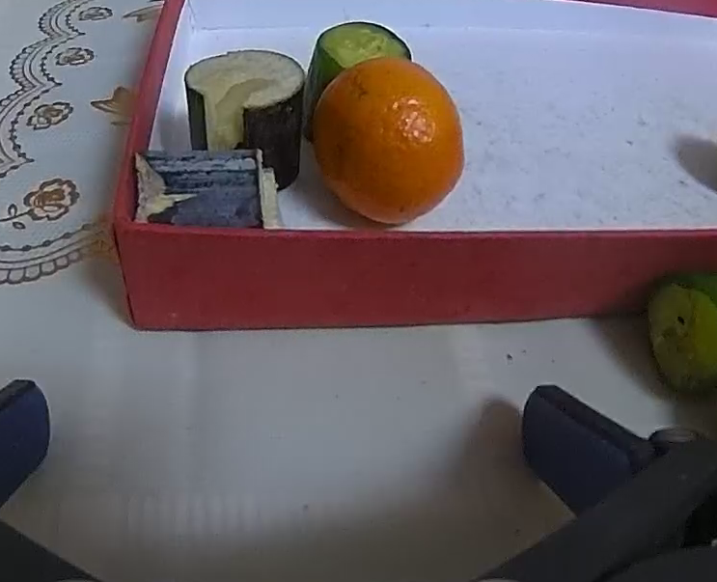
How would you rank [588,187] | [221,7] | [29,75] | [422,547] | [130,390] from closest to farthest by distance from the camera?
[422,547] < [130,390] < [588,187] < [29,75] < [221,7]

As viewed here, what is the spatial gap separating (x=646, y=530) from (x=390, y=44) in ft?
0.606

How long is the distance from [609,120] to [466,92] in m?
0.058

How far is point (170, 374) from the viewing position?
164mm

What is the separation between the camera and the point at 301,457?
0.150m

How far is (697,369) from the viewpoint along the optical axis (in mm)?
160

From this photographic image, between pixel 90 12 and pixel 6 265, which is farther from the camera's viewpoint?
pixel 90 12

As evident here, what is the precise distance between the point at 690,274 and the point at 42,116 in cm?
22.2

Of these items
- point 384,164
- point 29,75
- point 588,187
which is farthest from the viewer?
point 29,75

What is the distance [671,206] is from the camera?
22.8cm

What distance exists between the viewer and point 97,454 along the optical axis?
0.145 meters

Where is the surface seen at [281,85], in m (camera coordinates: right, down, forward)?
(-0.021, -0.058, 0.197)

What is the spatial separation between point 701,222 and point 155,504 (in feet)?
0.620

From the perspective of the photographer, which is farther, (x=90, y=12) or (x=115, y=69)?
(x=90, y=12)

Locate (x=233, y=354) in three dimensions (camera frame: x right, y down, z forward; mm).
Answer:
(-30, 15, 170)

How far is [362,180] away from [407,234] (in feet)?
0.124

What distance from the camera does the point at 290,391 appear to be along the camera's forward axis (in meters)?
0.163

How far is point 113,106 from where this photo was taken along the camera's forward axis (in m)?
0.250

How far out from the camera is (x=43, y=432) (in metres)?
0.134

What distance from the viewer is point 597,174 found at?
0.777 feet

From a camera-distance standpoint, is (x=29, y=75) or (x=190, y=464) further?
(x=29, y=75)

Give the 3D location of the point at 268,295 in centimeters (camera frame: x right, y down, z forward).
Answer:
(-2.1, 0.1, 16.6)

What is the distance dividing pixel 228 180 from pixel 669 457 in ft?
0.367
